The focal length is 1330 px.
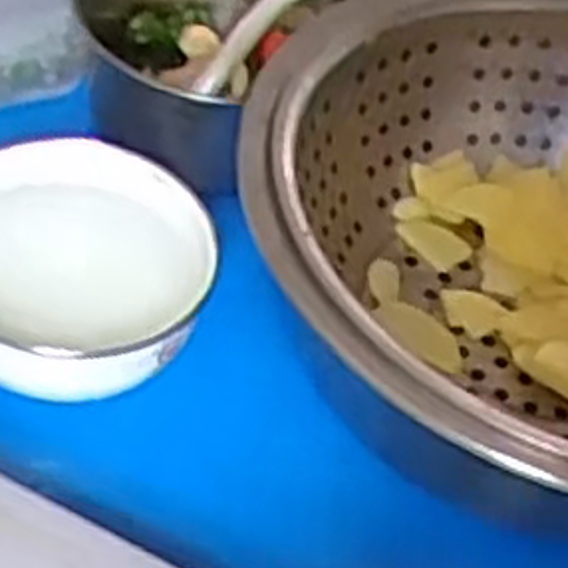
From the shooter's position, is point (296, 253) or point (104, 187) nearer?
point (296, 253)

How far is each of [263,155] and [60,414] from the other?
0.494 feet

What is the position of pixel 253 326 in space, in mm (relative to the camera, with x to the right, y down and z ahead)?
(-15, 20, 636)

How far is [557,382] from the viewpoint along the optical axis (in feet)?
2.197

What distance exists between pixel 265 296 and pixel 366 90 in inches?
5.62

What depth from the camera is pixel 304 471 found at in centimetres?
62.1

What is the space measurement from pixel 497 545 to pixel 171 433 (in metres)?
0.158

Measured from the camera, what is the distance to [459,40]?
736mm

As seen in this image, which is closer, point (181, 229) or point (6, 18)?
point (181, 229)

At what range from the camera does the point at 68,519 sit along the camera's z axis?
0.530m

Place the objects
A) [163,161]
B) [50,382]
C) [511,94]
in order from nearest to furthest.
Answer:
[50,382], [163,161], [511,94]

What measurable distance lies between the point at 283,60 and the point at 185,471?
204 mm

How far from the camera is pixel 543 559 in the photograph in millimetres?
613

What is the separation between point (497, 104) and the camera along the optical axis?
760 mm

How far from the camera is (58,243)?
655 mm

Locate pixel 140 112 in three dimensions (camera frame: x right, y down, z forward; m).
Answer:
(-0.073, -0.087, 0.681)

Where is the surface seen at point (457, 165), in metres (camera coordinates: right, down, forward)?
(0.096, -0.065, 0.763)

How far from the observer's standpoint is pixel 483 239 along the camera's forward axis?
0.744 meters

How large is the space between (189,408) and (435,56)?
9.69 inches

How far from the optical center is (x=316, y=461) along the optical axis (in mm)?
625

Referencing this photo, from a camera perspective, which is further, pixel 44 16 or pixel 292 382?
pixel 44 16

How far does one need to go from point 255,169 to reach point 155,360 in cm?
10.0

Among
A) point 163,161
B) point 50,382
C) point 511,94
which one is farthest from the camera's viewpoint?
point 511,94
